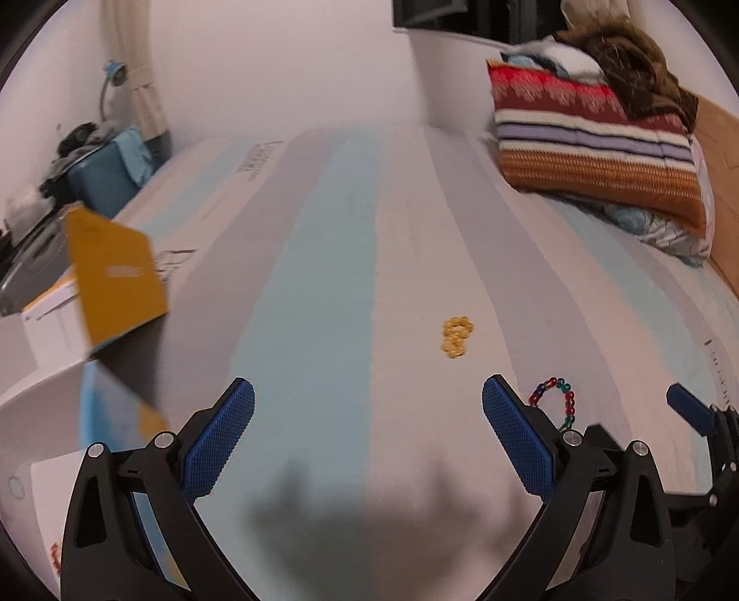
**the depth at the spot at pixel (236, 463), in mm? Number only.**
203

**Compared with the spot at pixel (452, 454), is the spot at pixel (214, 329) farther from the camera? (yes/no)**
yes

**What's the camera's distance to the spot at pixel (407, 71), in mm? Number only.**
764

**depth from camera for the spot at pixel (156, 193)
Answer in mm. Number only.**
665

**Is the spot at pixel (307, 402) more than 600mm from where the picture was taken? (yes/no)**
no

